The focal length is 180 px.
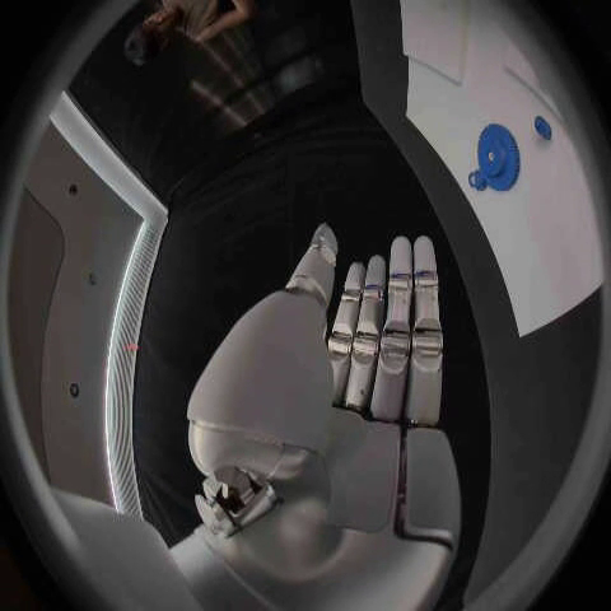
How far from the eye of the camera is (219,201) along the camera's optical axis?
97.8cm

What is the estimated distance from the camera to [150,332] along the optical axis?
36.46 inches

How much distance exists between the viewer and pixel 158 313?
3.061 ft

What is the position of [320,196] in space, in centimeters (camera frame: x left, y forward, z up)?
(-5.3, 74.4, 40.5)

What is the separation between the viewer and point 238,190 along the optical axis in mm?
942

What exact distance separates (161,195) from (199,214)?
1.958ft

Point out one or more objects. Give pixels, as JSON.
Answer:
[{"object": "gear", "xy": [498, 155]}]

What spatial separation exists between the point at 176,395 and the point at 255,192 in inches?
39.19

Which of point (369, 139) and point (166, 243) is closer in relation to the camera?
point (369, 139)

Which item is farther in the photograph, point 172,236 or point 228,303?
point 172,236

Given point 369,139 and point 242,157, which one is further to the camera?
point 242,157

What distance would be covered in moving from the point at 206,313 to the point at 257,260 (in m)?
0.34

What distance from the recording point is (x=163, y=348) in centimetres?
84.4

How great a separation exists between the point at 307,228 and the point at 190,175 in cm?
114.4

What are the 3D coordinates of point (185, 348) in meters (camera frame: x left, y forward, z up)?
(0.652, 0.784, -0.174)

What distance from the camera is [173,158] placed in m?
0.91

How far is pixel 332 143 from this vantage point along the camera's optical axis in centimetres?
81.7

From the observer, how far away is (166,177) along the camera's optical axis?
0.98 metres
